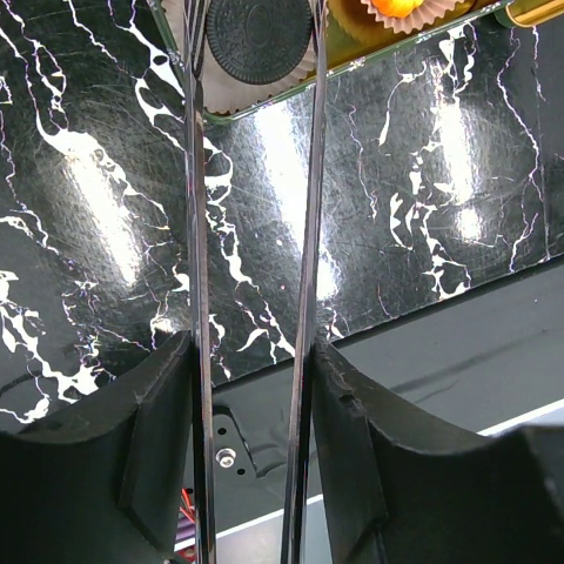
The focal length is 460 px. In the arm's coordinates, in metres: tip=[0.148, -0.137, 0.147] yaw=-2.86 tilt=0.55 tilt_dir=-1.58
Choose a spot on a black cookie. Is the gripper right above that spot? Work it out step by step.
Black cookie: at (259, 38)
Going straight down, the gripper lands at: (216, 240)
Gap right in the image ≈ 0.007 m
Gap up in the image ≈ 0.095 m
Image right, in the arm's axes = (cos(yaw), sin(yaw)) = (cos(-2.86), sin(-2.86)) = (-0.961, -0.278)
Image up, in the arm's axes = (-sin(yaw), cos(yaw)) = (0.278, -0.961)
Move = gap right × image right + gap up × image up = 0.007 × (-0.961, -0.278) + 0.095 × (0.278, -0.961) = (0.020, -0.093) m
Target = tip + move = (0.148, -0.137) + (0.020, -0.093) = (0.168, -0.230) m
Distance to move = √(0.020² + (-0.093)²) = 0.095 m
Lined up (within 0.02 m)? 0.095 ≥ 0.02, so no
